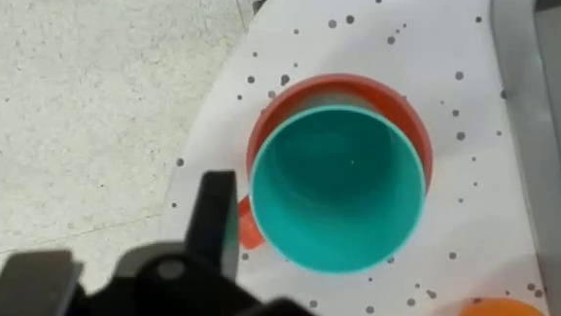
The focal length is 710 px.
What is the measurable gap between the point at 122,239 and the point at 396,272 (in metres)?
0.640

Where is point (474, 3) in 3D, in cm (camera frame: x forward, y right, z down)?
(25.3, 7.1, -5.6)

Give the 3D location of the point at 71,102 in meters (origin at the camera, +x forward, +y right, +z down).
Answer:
(0.835, -0.241, -0.065)

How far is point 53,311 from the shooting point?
3.78 inches

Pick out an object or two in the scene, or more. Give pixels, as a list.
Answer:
- small turquoise-blue plastic cup (337, 191)

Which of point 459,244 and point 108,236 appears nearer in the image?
point 459,244

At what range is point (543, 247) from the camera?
0.889 ft

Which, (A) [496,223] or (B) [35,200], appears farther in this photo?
(B) [35,200]

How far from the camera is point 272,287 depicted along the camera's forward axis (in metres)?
0.287

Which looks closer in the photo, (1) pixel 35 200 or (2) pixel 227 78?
(2) pixel 227 78

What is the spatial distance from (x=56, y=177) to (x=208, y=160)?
63.5 cm

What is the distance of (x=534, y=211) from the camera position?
0.269 m

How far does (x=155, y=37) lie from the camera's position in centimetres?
80.4

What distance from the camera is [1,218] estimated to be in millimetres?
883

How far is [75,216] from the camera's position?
0.874m

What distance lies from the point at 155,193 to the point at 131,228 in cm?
5.5

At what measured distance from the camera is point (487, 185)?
271 millimetres
